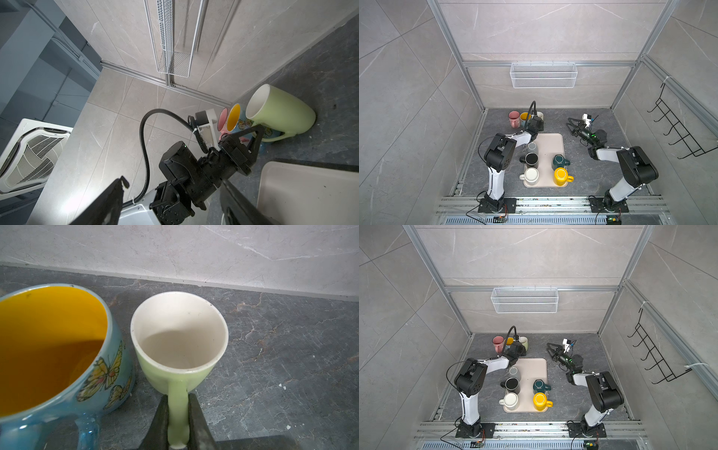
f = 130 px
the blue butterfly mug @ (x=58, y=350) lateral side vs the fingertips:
Left
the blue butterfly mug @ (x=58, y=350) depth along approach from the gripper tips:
2 inches
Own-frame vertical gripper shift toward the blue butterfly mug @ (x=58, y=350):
Up
